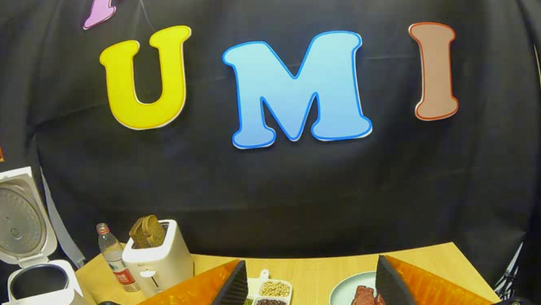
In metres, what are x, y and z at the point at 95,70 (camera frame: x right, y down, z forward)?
(-0.586, -0.294, 0.671)

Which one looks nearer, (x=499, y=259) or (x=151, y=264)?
(x=151, y=264)

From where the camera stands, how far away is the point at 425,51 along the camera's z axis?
0.540m

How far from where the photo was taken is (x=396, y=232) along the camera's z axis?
63.7 cm

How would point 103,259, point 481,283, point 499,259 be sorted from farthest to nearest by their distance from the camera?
point 103,259 → point 499,259 → point 481,283

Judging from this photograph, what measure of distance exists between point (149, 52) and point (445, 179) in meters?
0.941

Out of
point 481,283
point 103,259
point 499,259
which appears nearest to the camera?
point 481,283

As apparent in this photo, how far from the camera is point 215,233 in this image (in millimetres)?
712

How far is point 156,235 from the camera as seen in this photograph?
0.547 m

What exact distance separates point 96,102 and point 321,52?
2.290ft

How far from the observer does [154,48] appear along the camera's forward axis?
0.659 metres

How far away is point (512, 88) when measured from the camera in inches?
18.49

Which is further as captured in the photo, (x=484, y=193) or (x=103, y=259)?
(x=103, y=259)

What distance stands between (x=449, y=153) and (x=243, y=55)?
2.035 feet

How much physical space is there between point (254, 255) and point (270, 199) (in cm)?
20.9

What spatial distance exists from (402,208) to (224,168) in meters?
0.494

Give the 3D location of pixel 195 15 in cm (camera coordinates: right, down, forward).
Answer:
(-22.9, -44.0, 63.0)

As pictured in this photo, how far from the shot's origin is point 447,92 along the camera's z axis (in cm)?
54.7

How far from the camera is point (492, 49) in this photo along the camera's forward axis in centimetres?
47.9

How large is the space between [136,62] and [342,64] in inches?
23.33

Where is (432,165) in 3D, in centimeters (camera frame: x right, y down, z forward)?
(42.2, 3.8, 59.0)

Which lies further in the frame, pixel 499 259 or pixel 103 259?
pixel 103 259

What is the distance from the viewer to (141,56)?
2.182 feet
